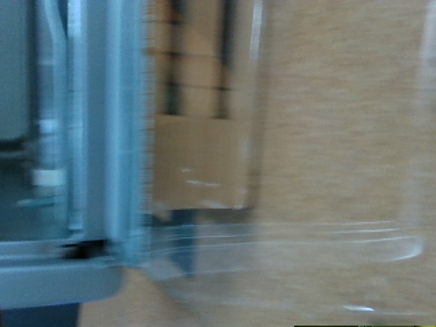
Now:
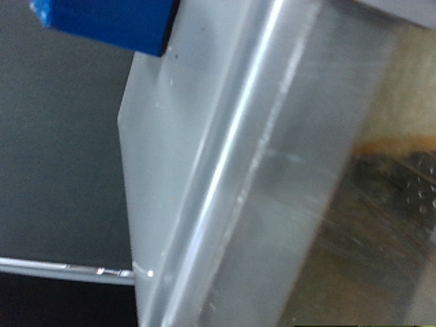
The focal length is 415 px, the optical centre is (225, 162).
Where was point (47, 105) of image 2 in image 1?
out of view
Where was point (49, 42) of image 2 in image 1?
out of view
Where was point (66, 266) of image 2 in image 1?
out of view
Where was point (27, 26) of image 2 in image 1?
out of view
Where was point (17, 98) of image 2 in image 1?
out of view
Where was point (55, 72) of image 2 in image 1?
out of view
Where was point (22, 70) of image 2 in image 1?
out of view
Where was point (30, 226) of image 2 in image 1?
out of view
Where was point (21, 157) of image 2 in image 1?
out of view
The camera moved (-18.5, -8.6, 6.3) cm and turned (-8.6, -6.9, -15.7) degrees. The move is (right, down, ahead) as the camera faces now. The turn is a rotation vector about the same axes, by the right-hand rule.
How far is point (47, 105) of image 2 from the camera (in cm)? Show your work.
Match in image 1: out of view, so can't triangulate
Depth by eye ≈ 48.9 cm
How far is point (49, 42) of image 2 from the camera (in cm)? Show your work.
Match in image 1: out of view, so can't triangulate
Depth by eye ≈ 44.7 cm
